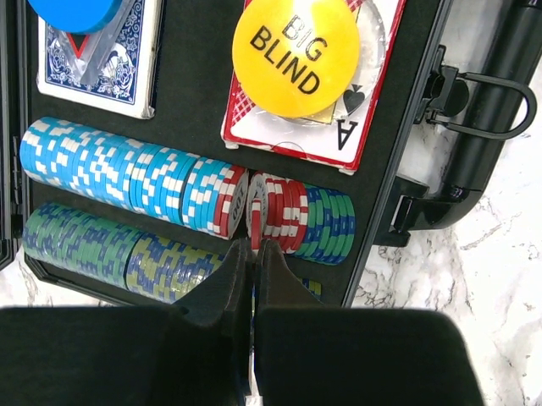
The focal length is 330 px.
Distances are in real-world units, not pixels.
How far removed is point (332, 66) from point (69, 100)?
0.14 meters

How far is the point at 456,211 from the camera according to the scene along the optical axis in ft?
0.59

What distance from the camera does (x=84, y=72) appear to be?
160 mm

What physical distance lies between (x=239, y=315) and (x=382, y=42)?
0.12 metres

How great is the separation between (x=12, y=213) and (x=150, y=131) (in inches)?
4.48

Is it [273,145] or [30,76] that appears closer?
[273,145]

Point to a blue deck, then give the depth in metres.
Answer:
(102,67), 0.163 metres

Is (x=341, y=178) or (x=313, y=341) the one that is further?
(x=341, y=178)

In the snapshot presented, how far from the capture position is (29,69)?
180mm

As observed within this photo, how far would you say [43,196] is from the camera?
20.2cm

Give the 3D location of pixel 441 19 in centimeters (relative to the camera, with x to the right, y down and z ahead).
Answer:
(6.9, -7.7, 13.5)

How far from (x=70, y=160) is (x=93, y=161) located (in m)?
0.01

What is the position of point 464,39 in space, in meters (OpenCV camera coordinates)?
(0.104, -0.092, 0.179)

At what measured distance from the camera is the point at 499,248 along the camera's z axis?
0.20 m

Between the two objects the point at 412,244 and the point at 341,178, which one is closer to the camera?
the point at 341,178

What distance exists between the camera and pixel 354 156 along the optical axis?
0.15m

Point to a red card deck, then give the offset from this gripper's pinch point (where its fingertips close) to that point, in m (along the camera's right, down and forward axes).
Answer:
(356,128), offset (0.043, -0.053, -0.004)

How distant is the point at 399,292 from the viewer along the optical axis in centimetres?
22.5

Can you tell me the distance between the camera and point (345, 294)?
0.18 meters
